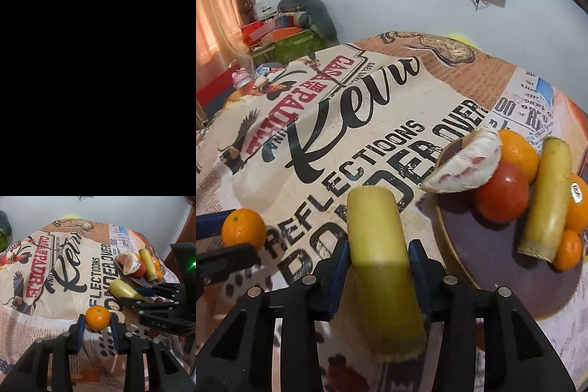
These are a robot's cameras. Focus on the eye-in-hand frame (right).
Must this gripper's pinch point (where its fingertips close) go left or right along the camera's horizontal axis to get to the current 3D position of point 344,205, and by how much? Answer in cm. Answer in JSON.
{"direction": "left", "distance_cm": 2.8}

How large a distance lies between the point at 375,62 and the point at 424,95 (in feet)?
0.411

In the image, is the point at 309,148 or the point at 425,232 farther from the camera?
the point at 309,148

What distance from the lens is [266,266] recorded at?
0.113 m

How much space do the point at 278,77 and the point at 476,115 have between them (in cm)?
31.1

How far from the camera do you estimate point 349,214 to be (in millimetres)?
119

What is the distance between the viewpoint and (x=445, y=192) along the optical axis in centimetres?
10.7

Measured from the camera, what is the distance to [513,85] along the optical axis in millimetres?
273

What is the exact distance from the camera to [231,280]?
9.4cm

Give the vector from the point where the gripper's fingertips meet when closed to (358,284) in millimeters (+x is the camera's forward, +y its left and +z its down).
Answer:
(-29, 9, 13)

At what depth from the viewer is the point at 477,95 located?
0.842 feet

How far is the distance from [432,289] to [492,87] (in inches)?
14.04

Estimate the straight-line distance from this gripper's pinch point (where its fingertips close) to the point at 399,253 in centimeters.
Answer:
3.0

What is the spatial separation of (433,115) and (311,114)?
0.499ft

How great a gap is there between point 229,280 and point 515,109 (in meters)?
0.427

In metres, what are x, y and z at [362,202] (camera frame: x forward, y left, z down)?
(0.116, 0.018, 0.004)

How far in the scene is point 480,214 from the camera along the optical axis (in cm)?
14.0

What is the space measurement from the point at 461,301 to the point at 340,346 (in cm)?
8.8

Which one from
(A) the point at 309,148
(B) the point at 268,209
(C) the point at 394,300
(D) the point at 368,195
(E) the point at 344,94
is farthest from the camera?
(E) the point at 344,94

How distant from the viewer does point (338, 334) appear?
9.5 cm

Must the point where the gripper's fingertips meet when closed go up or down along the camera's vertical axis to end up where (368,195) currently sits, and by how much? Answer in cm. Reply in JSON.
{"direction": "up", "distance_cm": 4.0}

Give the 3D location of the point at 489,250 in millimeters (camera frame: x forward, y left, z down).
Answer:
(125, -76, 41)

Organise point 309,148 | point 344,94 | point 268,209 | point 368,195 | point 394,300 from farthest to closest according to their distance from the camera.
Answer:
point 344,94
point 309,148
point 268,209
point 368,195
point 394,300

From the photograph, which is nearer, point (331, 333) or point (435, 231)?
point (331, 333)

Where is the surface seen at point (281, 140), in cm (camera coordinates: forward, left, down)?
(17.1, 12.0, -6.2)

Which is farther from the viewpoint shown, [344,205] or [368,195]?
[344,205]

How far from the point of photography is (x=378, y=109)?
0.715 ft
